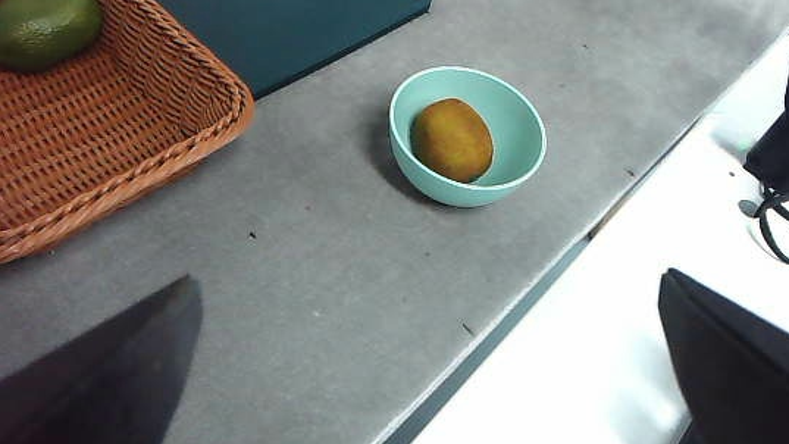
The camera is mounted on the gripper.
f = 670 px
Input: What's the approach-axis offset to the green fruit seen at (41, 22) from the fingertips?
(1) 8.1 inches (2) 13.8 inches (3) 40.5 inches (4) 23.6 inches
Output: (2)
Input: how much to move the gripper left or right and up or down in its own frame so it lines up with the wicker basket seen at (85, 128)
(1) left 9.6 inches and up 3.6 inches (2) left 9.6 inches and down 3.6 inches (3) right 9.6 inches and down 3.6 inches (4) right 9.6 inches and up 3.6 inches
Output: (2)
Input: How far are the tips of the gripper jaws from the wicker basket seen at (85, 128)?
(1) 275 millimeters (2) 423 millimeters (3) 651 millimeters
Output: (2)
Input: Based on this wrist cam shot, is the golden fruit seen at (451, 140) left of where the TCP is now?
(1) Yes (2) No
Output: (2)
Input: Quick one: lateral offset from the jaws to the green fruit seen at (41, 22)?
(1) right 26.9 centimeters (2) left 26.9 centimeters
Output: (2)
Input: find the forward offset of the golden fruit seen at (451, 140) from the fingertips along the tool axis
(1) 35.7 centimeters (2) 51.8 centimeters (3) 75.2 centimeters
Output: (1)
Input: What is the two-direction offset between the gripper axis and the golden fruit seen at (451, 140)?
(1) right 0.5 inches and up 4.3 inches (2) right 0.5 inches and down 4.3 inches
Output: (2)
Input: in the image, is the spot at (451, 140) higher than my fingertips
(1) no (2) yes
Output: (2)
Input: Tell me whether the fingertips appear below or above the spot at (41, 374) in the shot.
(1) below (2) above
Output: (2)
